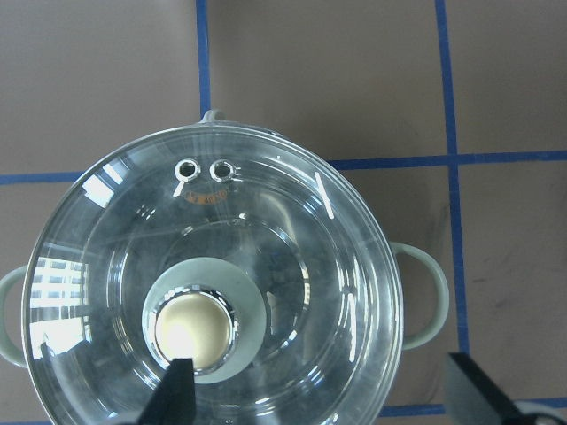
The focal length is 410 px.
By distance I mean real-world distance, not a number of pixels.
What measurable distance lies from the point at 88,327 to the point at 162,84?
238 mm

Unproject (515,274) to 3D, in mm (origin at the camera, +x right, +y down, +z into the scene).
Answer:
(219, 63, 396)

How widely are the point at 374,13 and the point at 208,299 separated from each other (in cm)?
33.9

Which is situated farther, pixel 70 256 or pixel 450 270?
pixel 450 270

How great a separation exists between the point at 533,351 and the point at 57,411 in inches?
15.93

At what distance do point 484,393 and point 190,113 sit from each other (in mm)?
357

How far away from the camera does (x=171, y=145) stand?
27.4 cm

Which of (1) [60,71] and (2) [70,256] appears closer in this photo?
(2) [70,256]

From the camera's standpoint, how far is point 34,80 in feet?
1.325

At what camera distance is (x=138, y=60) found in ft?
1.328

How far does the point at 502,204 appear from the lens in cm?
39.9

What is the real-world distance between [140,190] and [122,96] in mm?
161

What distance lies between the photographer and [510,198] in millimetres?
399

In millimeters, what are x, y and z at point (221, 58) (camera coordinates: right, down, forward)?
(-67, -149, 405)

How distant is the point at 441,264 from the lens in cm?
39.7

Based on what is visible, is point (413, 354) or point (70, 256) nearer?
point (70, 256)

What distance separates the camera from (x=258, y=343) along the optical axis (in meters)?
0.229

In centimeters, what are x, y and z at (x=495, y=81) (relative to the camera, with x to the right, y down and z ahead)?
(20.5, -12.7, 40.4)

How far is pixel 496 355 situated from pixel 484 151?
19.7 centimetres

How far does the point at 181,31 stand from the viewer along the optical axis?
1.332 feet

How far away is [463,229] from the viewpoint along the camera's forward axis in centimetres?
39.8
